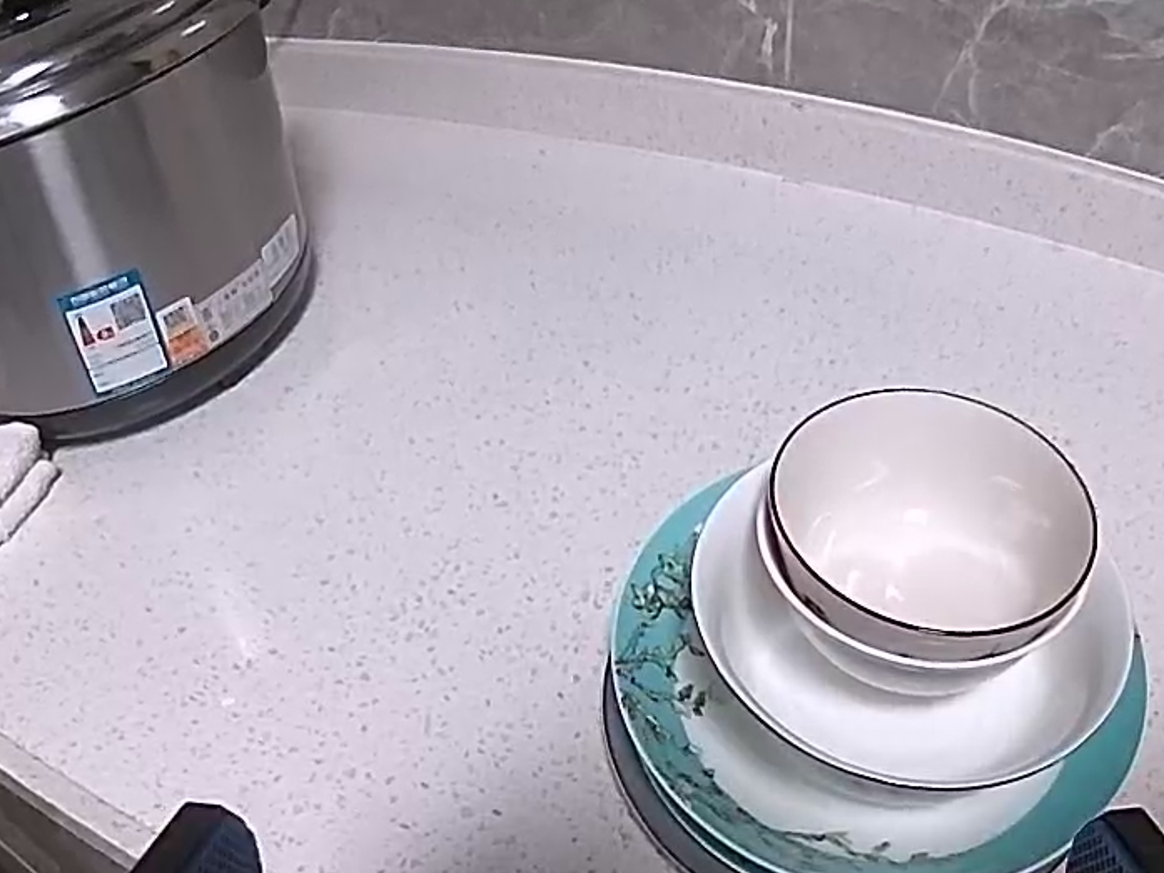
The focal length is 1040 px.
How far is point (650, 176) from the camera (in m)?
0.844
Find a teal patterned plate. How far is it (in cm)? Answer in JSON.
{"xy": [675, 703], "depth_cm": 43.6}
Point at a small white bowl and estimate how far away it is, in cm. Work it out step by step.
Position in the image: (929, 528)
Edges: (764, 486), (1090, 567)
Span in the image = sqrt((1090 - 764)**2 + (567 - 486)**2) = 336 px
Actual span ~ 14.0 cm
Depth = focal length * actual span / span in the image = 1040 * 14.0 / 336 = 43.3 cm
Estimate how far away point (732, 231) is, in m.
0.784
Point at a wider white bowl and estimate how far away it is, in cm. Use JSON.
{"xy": [961, 740], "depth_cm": 43.1}
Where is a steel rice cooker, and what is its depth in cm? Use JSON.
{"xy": [80, 196], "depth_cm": 51.0}
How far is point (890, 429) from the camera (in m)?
0.451
